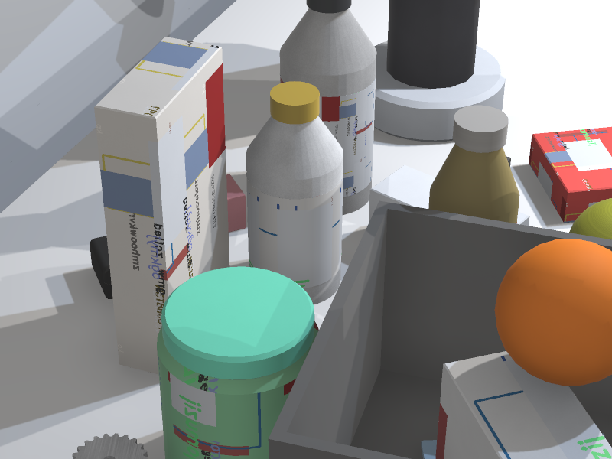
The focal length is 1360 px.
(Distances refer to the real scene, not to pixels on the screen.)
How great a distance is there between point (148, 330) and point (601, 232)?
0.29m

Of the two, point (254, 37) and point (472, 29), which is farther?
point (254, 37)

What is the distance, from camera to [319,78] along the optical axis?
2.945ft

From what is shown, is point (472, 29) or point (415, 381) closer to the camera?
point (415, 381)

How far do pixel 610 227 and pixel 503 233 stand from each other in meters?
0.13

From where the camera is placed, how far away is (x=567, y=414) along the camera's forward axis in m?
0.68

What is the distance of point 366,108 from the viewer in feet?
3.03

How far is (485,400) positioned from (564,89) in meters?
0.49

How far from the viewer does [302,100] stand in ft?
2.67

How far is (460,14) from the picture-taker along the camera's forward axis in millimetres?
1011

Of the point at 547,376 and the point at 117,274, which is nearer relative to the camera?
the point at 547,376

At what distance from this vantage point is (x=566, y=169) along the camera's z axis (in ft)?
3.16

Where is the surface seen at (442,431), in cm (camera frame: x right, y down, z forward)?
(7.3, 10.8, 72.7)

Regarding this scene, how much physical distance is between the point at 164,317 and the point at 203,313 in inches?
0.80

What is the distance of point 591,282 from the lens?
2.135 ft

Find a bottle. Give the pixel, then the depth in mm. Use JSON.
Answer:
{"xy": [296, 193], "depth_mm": 825}

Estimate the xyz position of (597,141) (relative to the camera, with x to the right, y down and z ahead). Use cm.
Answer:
(21.4, -6.5, 99.5)

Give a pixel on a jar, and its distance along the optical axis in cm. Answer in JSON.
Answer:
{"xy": [230, 360], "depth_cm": 66.9}

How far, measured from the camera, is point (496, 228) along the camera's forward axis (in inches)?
29.14
